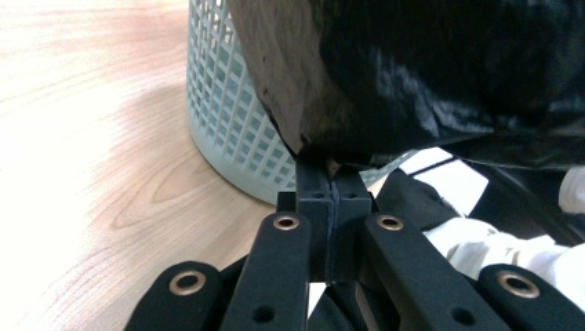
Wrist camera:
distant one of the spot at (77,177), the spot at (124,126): the spot at (124,126)
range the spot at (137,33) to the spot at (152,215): 205 mm
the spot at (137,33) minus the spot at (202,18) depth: 137 mm
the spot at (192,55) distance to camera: 188 mm
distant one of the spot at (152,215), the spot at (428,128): the spot at (152,215)
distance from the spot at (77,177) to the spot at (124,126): 53 mm
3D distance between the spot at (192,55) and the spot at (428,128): 164 mm
